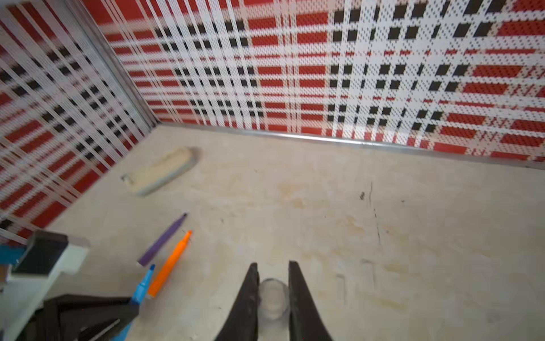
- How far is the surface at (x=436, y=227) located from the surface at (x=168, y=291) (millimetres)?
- Close to 509 mm.
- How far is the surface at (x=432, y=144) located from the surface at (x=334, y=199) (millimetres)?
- Close to 315 mm.
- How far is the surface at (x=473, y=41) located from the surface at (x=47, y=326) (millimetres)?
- Close to 714 mm.
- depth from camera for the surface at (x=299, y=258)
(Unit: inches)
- Approximately 14 in.
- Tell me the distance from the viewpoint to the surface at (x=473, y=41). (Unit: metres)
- Approximately 0.35 m.
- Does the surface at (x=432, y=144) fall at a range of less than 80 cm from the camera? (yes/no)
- Yes
